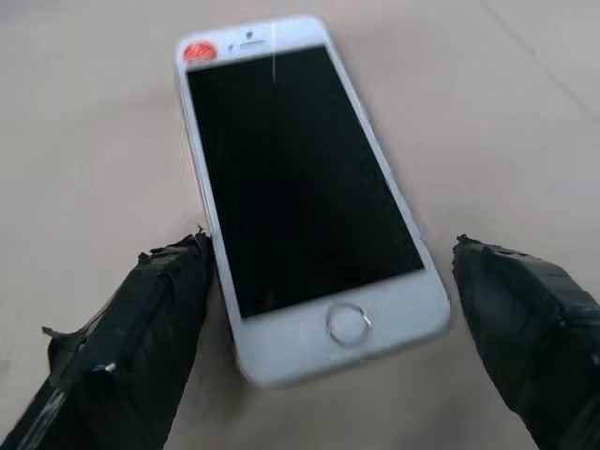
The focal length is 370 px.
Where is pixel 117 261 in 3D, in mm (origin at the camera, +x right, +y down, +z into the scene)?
(-51, 10, 105)

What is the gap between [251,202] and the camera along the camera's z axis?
10.5cm

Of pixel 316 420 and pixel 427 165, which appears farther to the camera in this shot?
pixel 427 165

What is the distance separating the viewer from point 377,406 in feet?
0.289

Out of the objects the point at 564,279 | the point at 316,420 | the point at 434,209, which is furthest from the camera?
the point at 434,209

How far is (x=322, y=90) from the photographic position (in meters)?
0.126

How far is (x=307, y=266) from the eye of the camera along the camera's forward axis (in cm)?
9.7

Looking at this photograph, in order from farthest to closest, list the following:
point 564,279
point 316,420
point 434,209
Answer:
point 434,209 → point 316,420 → point 564,279

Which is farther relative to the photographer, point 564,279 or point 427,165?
point 427,165

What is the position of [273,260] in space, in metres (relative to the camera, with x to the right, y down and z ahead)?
(-0.006, 0.009, 0.097)

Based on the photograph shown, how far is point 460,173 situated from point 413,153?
0.016 m

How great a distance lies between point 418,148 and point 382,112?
1.8 centimetres

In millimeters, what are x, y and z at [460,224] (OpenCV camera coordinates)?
(49, 0, 109)

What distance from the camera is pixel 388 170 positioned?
0.113m

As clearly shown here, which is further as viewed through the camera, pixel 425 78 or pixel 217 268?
pixel 425 78

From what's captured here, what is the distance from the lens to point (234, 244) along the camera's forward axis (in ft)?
0.325

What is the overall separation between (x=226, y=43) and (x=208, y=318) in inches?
3.82

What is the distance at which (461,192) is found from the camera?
11.4 cm

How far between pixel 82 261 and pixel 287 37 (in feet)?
0.339

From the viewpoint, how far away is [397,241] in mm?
102

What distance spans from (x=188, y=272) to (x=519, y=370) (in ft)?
0.223

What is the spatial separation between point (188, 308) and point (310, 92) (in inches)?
3.28

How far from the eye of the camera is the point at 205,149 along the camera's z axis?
0.113m
